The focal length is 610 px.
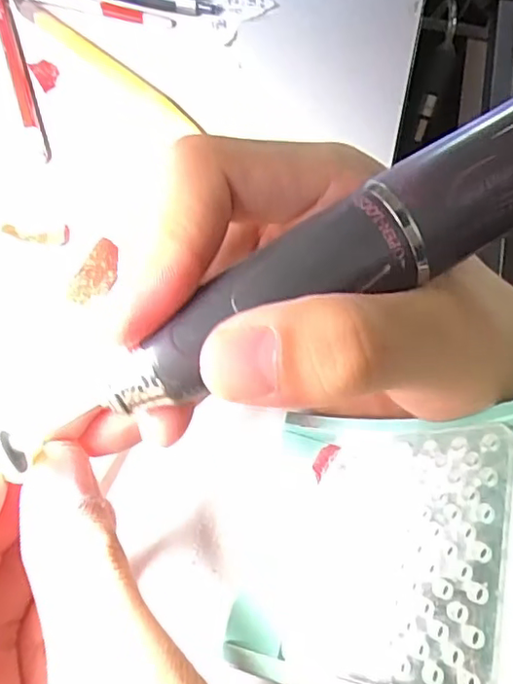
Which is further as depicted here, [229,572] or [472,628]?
[229,572]

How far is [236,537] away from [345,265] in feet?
0.337

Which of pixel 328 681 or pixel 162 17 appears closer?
pixel 328 681

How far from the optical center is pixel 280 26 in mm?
330

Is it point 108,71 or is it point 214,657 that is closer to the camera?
point 214,657

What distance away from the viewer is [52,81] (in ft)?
0.953

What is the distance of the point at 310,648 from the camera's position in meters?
0.161

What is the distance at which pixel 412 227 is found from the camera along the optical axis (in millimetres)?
131

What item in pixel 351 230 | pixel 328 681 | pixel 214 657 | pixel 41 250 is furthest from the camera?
pixel 41 250

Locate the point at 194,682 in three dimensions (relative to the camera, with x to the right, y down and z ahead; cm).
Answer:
(-1.2, 6.7, 12.1)

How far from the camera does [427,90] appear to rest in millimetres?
472

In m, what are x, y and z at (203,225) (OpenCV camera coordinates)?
(-0.011, -0.025, 0.131)

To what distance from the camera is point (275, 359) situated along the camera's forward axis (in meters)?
0.121

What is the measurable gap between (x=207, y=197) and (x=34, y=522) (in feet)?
0.279

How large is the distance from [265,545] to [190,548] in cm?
2.4

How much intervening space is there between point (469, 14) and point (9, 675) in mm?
801

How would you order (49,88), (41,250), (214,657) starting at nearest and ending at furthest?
(214,657), (41,250), (49,88)

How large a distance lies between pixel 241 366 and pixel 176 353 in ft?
0.052

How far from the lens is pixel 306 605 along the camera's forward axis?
17.0 centimetres

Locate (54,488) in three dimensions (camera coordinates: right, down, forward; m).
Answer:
(-0.048, 0.035, 0.145)

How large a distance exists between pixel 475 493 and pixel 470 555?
0.014 m

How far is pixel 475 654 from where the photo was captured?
0.131 meters

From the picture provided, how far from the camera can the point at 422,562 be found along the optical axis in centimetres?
15.2
